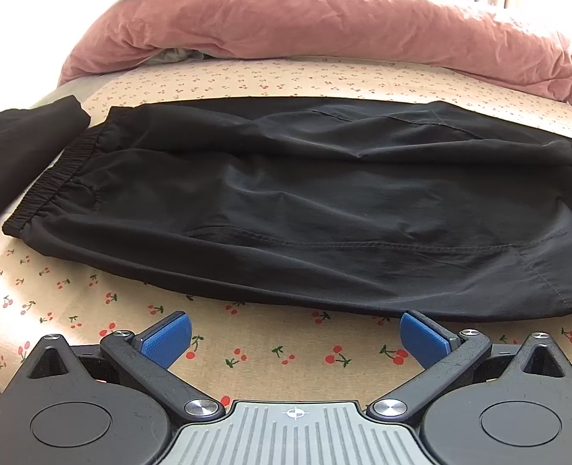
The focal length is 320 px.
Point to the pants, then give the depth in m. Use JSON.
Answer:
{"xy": [297, 205], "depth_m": 0.263}

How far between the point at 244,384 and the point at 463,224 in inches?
8.30

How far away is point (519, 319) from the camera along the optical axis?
0.539 feet

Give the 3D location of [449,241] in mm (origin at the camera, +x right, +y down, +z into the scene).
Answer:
(129, 7, 230)

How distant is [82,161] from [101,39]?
529 mm

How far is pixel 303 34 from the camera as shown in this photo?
569mm

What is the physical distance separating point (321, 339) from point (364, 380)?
37 millimetres

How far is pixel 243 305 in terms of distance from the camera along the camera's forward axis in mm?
207

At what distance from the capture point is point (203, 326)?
19.7 cm

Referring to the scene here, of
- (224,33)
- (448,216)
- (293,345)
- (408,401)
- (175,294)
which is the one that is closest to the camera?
(408,401)

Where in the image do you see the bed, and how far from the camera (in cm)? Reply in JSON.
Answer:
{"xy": [280, 351], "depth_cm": 18.3}

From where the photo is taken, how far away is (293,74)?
0.542 metres

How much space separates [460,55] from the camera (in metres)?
0.566

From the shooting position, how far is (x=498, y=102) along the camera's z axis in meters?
0.501

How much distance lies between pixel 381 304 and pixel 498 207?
16.9cm

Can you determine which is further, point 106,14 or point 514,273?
point 106,14

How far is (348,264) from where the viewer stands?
0.221 m

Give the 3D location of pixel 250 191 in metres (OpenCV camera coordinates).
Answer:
(-0.031, -0.036, 0.274)

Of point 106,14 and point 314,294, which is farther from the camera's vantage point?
point 106,14
